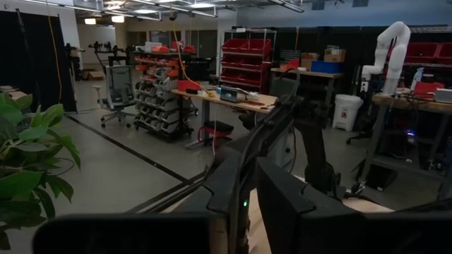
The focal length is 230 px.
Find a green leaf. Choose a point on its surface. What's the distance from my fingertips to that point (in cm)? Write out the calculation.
Where the fingertips would meet: at (248, 168), depth ≈ 11.0 cm
Green leaf: at (19, 183), depth ≈ 22.3 cm
Ahead = object depth − fingertip depth = 22.3 − 11.0 = 11.3 cm
Right of the fingertips ≈ -21.5 cm
Down from the fingertips ≈ 3.4 cm
Total distance = √(ahead² + right² + down²) = √(11.3² + (-21.5)² + 3.4²) = 24.5 cm
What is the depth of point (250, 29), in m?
5.193
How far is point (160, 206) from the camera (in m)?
0.715
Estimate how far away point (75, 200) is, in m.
2.031
